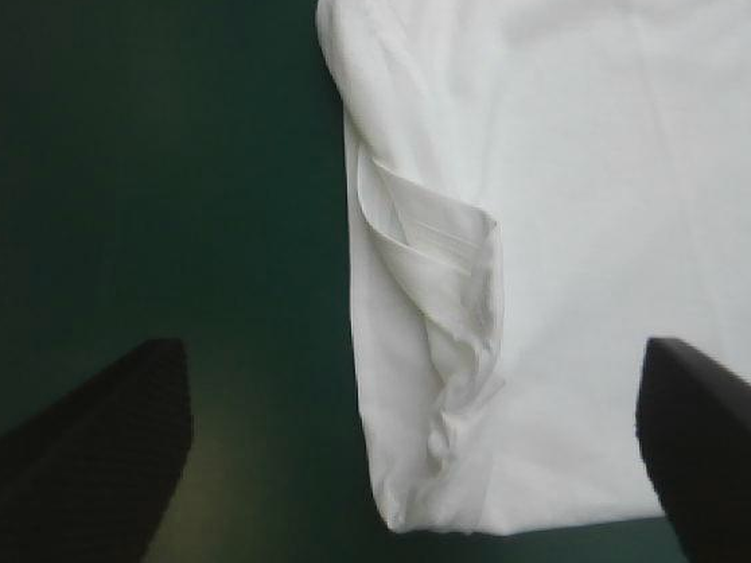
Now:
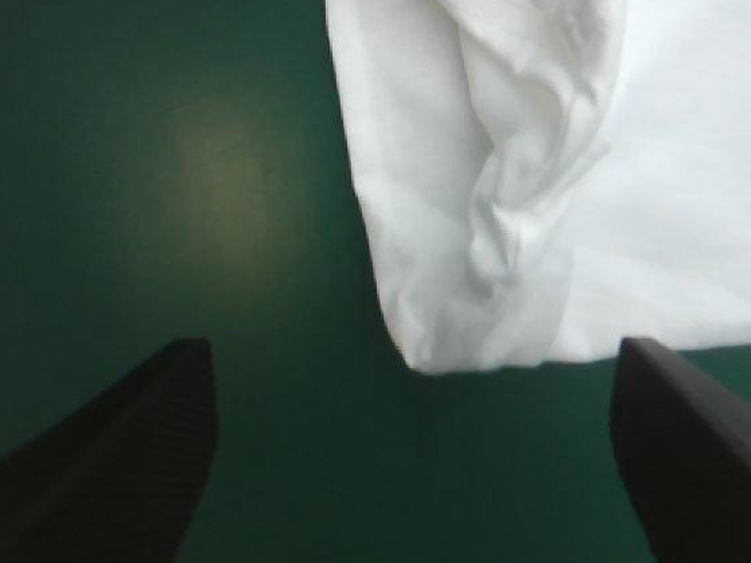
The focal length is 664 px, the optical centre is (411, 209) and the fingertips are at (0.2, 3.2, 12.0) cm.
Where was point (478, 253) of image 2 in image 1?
[432, 442]
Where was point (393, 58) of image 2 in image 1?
[387, 333]
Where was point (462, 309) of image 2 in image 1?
[423, 482]
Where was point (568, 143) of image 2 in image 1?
[479, 374]
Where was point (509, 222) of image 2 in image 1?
[450, 421]
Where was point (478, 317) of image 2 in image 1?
[433, 484]
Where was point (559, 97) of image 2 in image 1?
[474, 350]
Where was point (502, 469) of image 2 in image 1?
out of view
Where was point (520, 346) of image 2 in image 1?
[460, 511]
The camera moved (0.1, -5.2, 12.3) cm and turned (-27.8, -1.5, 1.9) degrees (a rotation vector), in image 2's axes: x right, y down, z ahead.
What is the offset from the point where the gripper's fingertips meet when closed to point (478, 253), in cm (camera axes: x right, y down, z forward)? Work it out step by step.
Same point in image 1: (432, 442)
Lens distortion: small
With the camera's turn undone = (432, 442) rotated by (27.8, 1.5, -1.9) degrees = (450, 109)
Parallax in y = 109 - 253 = -144 px
Pixels from centre = 109 - 209 = -100 px
Depth = (focal length · move down - pixels from centre · move ahead) / parallax = (664 · (-5.2) - (-100) · 12.3) / (-144) = (-3452.8 - (-1230)) / (-144) = -2222.8 / (-144) = 15.4 cm
Right of the camera = (x - centre x) · depth / focal length = (478 - 411) · 15.4 / 664 = 1.6 cm
Down from the camera = (y - centre y) · depth / focal length = (253 - 209) · 15.4 / 664 = 1.0 cm
Offset = (right, down, depth) - fingertips = (1.6, 1.0, 15.4) - (0.2, 3.2, 12.0) = (1.4, -2.2, 3.4) cm
If I closed now, would that point be between the fingertips? no
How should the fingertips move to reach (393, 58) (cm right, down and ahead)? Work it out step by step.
Same point in image 1: (387, 333)
Lens distortion: small
With the camera's turn undone = (387, 333) rotated by (27.8, 1.5, -1.9) degrees = (403, 4)
Parallax in y = 4 - 58 = -54 px
Pixels from centre = 4 - 209 = -205 px
Depth = (focal length · move down - pixels from centre · move ahead) / parallax = (664 · (-5.2) - (-205) · 12.3) / (-54) = (-3452.8 - (-2521.5)) / (-54) = -931.3 / (-54) = 17.2 cm
Right of the camera = (x - centre x) · depth / focal length = (393 - 411) · 17.2 / 664 = -0.5 cm
Down from the camera = (y - centre y) · depth / focal length = (58 - 209) · 17.2 / 664 = -3.9 cm
Offset = (right, down, depth) - fingertips = (-0.5, -3.9, 17.2) - (0.2, 3.2, 12.0) = (-0.7, -7.1, 5.2) cm
If I closed now, would that point be between the fingertips? no
